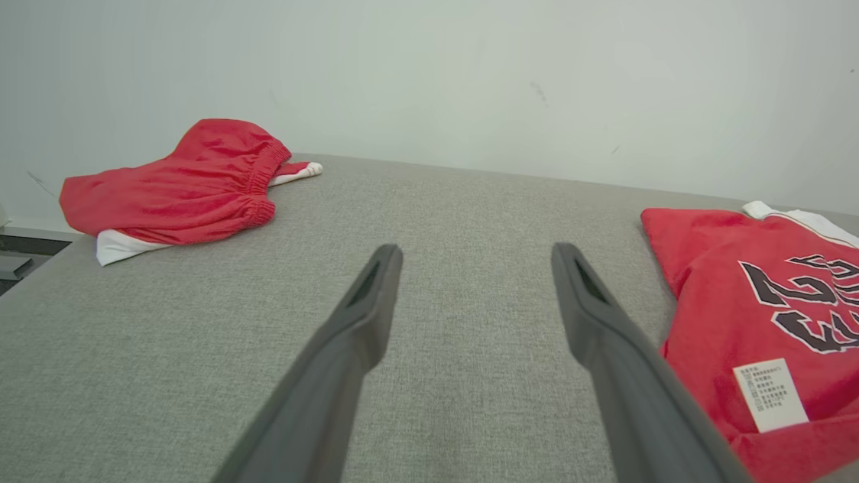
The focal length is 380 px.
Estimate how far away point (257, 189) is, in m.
0.341
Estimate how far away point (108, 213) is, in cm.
27.4
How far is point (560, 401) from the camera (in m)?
0.208
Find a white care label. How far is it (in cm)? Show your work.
Pixel: (763, 377)
Edge pixels: (746, 404), (794, 385)
Size in pixels = sqrt((794 - 746)^2 + (404 - 385)^2) = 52 px
Actual size: about 2.6 cm
Distance from the camera = focal length * actual size / size in pixels = 380 * 2.6 / 52 = 19.0 cm
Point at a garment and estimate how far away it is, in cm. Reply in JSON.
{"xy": [183, 199], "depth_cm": 29.7}
